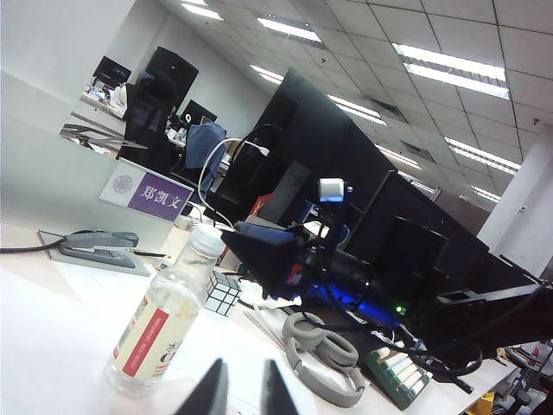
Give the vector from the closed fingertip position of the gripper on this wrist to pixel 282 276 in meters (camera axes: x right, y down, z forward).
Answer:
(0.008, 0.025, 0.267)

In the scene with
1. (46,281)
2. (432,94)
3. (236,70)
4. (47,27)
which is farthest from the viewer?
(236,70)

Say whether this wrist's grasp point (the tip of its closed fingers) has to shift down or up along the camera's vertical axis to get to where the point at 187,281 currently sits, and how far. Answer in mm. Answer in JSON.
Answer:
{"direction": "down", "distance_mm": 42}

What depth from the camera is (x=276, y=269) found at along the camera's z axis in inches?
14.66

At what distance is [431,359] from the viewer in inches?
15.78

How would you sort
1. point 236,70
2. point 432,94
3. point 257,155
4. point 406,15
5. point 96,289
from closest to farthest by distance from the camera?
point 96,289 → point 257,155 → point 406,15 → point 432,94 → point 236,70

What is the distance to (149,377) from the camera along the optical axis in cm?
44.4

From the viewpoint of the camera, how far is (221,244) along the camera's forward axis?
1.416ft

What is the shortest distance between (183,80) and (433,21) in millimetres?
3261

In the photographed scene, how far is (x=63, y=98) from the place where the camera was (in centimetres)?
73.2

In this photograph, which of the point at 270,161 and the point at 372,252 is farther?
the point at 372,252

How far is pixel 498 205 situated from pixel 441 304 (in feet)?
11.883

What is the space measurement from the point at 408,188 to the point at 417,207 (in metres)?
0.086

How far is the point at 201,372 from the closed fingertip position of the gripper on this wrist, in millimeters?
503

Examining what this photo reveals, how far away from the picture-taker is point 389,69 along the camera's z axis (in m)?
4.011

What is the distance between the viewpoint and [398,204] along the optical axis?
134.8 cm

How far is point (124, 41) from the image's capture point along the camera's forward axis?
16.332ft

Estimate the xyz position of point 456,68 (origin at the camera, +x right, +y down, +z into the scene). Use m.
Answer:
(1.491, -1.207, 3.404)

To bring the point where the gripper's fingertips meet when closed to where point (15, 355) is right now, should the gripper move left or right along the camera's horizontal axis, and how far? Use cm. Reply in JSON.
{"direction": "left", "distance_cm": 26.1}

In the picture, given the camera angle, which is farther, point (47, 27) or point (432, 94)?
point (432, 94)

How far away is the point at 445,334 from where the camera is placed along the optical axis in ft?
1.272

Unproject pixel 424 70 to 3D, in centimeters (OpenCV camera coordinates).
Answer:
(131.2, -128.7, 367.3)

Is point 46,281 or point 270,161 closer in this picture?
point 46,281

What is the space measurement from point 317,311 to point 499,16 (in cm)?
244.2

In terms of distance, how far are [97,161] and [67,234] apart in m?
0.149

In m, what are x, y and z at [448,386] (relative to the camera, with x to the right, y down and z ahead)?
(0.495, 0.539, 1.191)

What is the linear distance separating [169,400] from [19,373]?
16.1 centimetres
